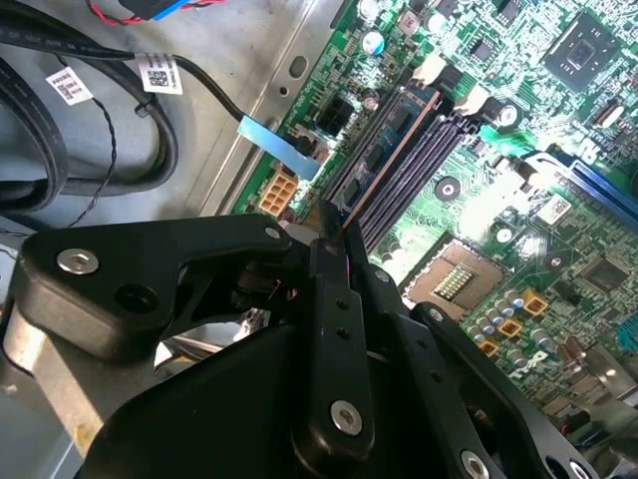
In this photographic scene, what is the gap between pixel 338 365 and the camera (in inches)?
2.87

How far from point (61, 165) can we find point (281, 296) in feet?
0.378

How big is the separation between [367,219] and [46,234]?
133 mm

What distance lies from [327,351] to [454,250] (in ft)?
0.457

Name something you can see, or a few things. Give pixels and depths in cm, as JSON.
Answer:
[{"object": "ram", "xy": [388, 150], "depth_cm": 16.7}]

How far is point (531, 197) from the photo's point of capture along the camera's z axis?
0.606ft

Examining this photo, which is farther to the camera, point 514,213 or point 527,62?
point 514,213

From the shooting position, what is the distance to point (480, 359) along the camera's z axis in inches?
4.06

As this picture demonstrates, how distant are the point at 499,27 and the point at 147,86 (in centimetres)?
13.3

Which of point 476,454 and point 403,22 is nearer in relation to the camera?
point 476,454

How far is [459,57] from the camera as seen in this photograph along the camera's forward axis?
0.507ft

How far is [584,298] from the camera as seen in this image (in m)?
0.215

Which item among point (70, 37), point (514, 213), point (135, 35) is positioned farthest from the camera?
point (514, 213)

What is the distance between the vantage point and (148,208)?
20.0cm

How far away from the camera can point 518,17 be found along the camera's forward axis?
0.486ft

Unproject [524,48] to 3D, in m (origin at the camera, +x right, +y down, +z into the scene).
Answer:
(0.081, -0.075, 0.153)

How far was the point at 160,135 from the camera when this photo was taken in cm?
17.7

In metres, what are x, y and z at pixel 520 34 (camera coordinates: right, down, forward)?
(0.078, -0.079, 0.151)
